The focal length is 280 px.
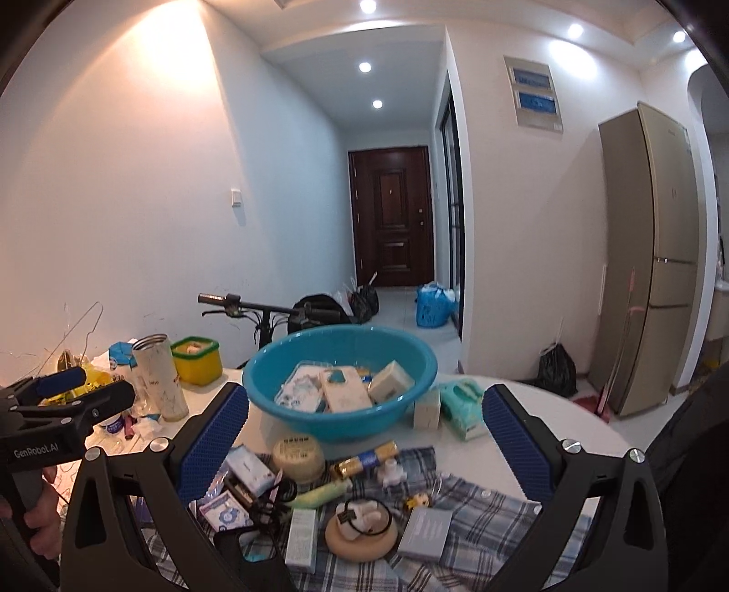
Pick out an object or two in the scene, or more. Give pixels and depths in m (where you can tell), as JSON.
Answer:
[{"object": "round cream jar", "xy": [299, 455], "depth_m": 0.320}, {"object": "bicycle", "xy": [273, 313], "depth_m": 0.896}, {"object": "grey box", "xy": [426, 530], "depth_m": 0.222}, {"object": "fridge", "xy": [651, 259]}, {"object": "beige round case", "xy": [361, 549]}, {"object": "blue plastic basin", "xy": [273, 401]}]

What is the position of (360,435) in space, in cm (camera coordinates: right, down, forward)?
(-0.4, 19.9, 39.3)

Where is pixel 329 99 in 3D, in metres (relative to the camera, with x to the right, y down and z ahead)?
(-0.362, -2.184, 2.388)

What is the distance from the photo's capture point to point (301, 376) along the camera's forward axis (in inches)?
20.19

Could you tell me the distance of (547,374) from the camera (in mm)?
1392

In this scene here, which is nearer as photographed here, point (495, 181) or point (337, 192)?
point (495, 181)

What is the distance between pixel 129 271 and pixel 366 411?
36.32 inches

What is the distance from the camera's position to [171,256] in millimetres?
913

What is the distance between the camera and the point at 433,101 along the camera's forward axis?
2.415m

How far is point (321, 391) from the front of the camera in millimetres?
466

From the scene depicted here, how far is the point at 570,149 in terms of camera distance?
1.115m

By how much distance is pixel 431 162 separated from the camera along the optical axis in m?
3.511

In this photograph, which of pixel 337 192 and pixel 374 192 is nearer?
pixel 337 192

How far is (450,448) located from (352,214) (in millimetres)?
4004

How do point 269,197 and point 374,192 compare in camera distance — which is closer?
point 269,197

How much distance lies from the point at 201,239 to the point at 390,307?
2.624m

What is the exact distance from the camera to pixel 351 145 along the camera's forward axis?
371.2 centimetres

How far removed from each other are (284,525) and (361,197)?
4143 millimetres
